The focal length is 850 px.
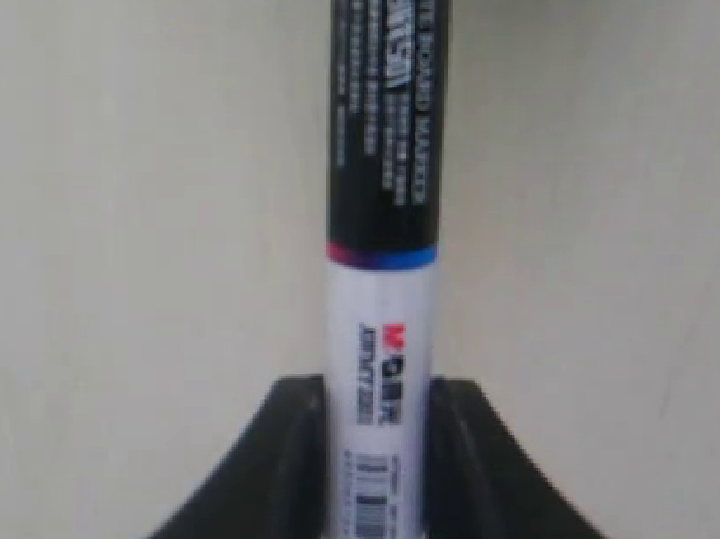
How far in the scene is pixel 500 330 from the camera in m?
0.15

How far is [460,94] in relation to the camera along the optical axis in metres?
0.14

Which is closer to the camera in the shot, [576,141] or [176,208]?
[576,141]

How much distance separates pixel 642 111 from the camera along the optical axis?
13.1 cm

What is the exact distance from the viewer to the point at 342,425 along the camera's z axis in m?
0.11

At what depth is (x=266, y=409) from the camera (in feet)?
0.34

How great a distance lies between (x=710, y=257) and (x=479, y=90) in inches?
1.80

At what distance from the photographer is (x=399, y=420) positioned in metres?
0.10

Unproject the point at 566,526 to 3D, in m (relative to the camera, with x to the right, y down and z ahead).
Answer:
(0.019, 0.024, 0.082)

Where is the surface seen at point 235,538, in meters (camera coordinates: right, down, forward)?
(-0.011, 0.024, 0.079)

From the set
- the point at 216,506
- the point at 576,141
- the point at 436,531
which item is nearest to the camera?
the point at 216,506

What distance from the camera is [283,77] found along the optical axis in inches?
5.79

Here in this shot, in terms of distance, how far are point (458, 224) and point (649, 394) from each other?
4.5 cm

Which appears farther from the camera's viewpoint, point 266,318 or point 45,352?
point 45,352

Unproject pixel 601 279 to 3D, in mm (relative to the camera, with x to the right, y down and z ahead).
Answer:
(41, 2, 145)

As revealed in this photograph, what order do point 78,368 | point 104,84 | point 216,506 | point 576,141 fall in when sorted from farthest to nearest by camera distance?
1. point 78,368
2. point 104,84
3. point 576,141
4. point 216,506

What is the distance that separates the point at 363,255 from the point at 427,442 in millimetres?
27

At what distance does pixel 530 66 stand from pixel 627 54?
1.5 cm

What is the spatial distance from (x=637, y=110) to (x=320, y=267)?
64 millimetres

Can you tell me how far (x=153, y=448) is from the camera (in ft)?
0.64

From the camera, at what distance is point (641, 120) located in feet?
0.43

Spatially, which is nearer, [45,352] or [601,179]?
[601,179]

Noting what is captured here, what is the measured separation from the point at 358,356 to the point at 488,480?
0.02 metres
